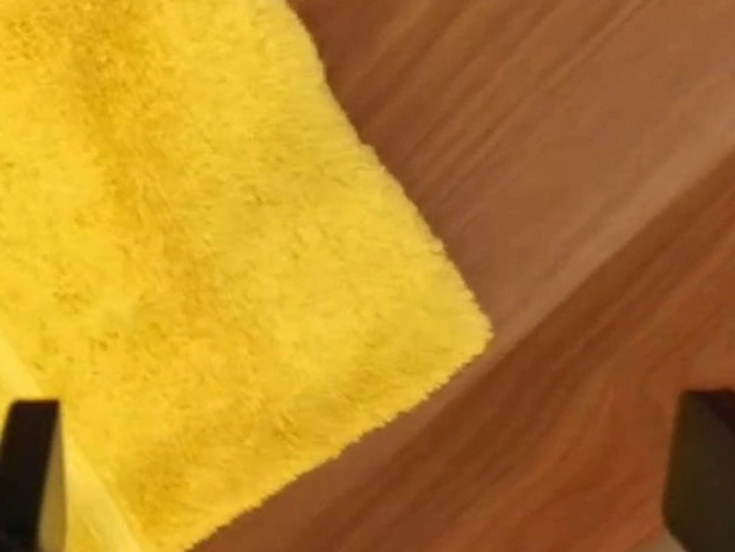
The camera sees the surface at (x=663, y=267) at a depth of 37.9 centimeters.
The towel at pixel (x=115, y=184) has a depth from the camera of 28.9 centimeters.
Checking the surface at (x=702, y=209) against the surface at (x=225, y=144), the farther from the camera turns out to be the surface at (x=702, y=209).
